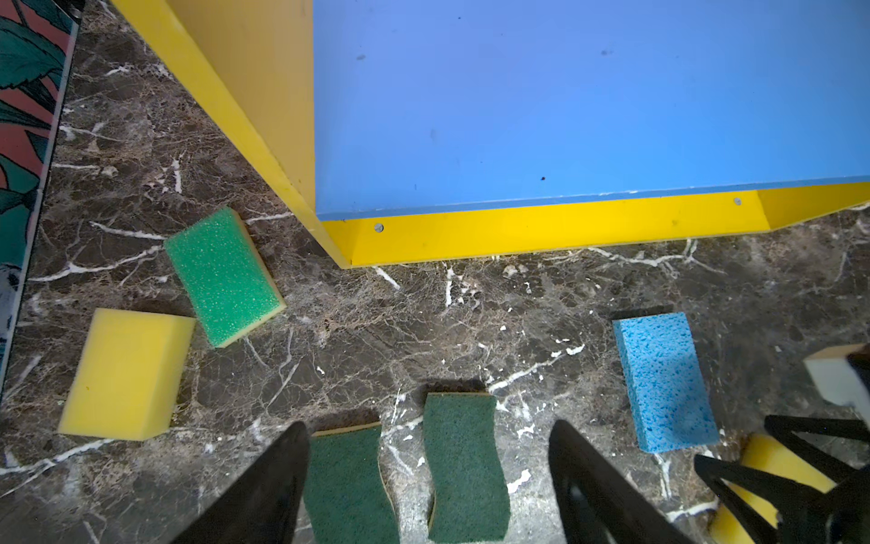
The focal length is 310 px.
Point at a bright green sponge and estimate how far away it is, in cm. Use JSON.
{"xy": [223, 278], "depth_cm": 29.9}
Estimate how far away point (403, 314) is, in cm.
32.2
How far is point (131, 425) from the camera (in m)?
0.257
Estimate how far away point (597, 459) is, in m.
0.074
